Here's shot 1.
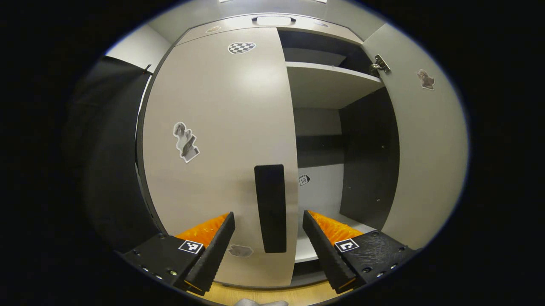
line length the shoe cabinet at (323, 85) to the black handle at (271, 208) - 30.2 centimeters.
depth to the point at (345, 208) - 43.5 centimeters.
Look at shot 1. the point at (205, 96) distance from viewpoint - 16.5 centimeters.
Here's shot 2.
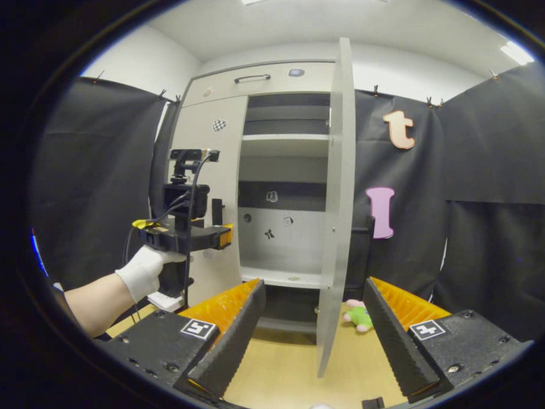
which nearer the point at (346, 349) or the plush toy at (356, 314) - The point at (346, 349).
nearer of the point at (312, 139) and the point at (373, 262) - The point at (312, 139).
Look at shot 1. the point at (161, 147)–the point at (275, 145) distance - 17.7 centimeters.
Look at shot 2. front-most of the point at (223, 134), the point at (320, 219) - The point at (223, 134).
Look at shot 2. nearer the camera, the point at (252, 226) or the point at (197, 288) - The point at (197, 288).
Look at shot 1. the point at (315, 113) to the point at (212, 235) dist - 49.4 centimeters.
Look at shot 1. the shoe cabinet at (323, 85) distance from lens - 25.7 centimeters.
